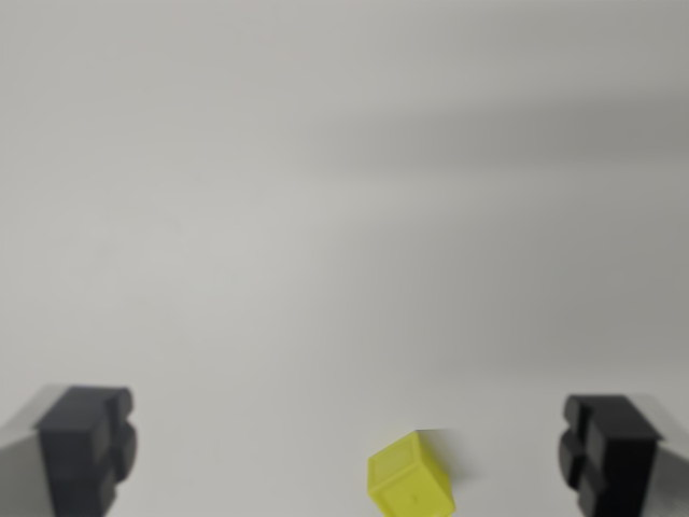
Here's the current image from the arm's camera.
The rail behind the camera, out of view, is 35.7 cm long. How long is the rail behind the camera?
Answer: 35.7 cm
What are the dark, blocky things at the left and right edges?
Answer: Gripper fingers
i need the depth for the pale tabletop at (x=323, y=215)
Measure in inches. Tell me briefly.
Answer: The depth is 18.8 inches.
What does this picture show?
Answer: A view from a gripper camera looks over a plain pale surface, with a small yellow block near the bottom and dark gripper fingers at either side.
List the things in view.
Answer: yellow block, two gripper fingers, pale surface
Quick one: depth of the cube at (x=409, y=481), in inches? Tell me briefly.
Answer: It's roughly 17.9 inches from the lens.
